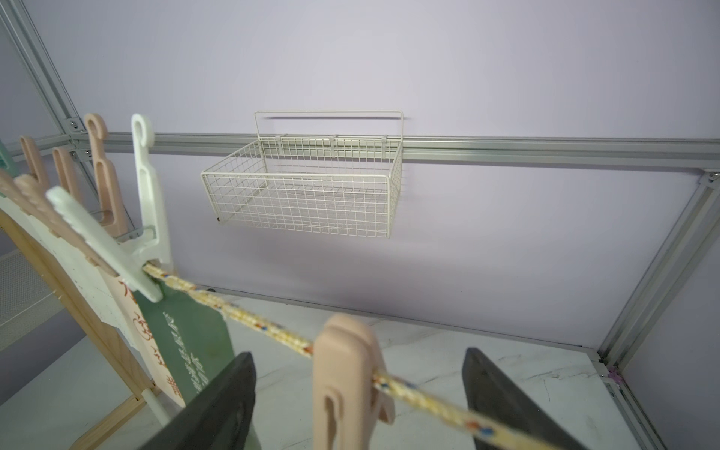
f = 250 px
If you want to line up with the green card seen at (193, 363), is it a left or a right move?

Left.

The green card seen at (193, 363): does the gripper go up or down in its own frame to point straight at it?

Down.

